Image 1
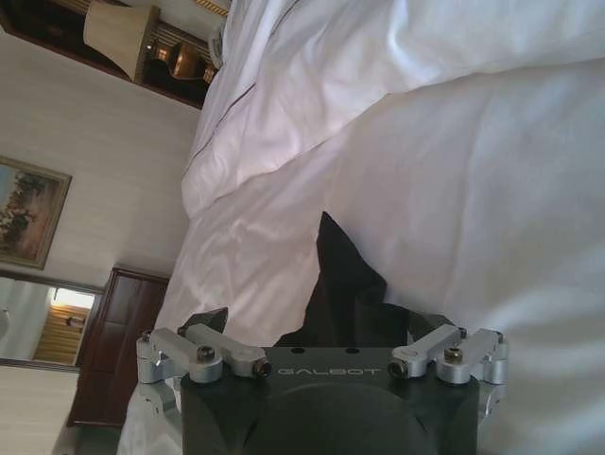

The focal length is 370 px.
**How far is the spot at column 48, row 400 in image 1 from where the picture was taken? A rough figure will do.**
296 centimetres

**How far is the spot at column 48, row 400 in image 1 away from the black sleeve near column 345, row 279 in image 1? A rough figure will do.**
362 centimetres

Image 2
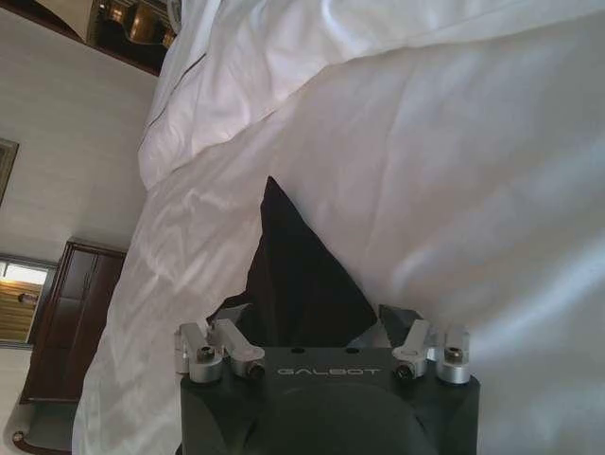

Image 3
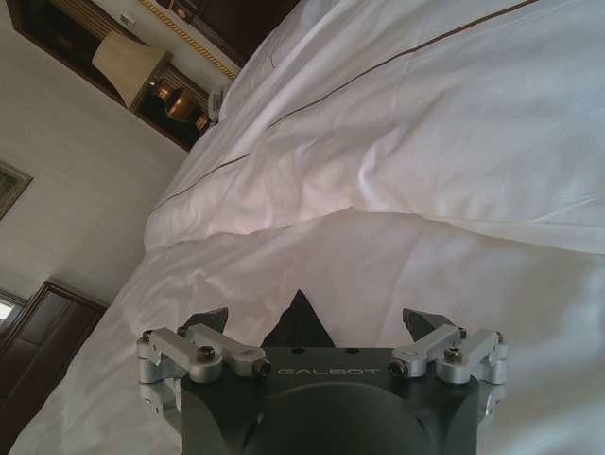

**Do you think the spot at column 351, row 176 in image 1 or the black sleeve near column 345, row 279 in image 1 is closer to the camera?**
the black sleeve near column 345, row 279 in image 1

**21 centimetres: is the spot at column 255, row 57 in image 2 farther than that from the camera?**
yes

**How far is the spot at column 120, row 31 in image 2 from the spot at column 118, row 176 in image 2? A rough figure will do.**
116 centimetres

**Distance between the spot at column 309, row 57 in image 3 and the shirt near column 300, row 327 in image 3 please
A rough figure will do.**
46 centimetres

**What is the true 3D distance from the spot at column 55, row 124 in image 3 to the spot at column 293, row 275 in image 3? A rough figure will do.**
342 centimetres

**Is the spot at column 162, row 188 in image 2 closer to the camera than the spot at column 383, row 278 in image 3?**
no

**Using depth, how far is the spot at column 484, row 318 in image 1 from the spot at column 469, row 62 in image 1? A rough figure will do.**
16 centimetres

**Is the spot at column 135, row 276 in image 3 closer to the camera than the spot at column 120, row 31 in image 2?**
yes

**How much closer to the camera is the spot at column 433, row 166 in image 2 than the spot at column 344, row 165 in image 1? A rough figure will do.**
17 centimetres

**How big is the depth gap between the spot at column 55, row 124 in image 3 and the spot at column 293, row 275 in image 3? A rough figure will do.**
260 centimetres

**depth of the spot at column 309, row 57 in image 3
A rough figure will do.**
62 centimetres

